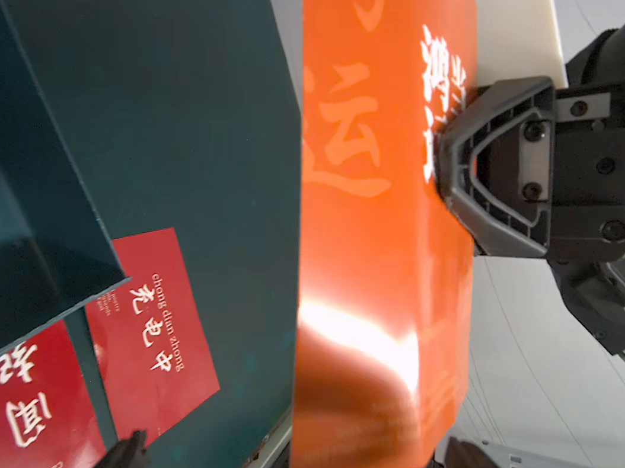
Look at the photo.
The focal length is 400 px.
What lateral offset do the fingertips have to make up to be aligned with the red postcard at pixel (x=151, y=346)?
Left 4 inches
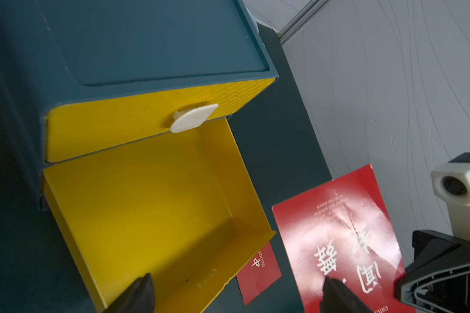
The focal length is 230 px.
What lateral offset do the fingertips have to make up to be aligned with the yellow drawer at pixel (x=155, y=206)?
Left 4 inches
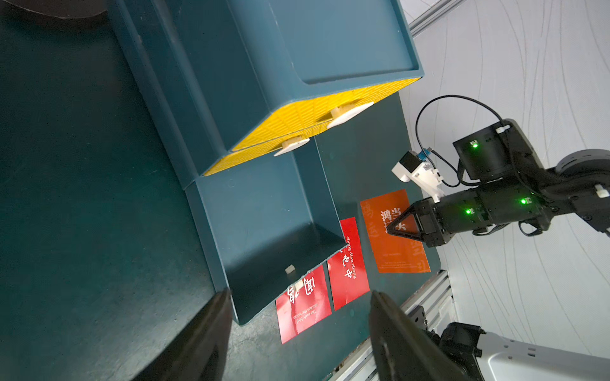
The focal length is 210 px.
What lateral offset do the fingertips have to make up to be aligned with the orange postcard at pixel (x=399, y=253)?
Right 7 inches
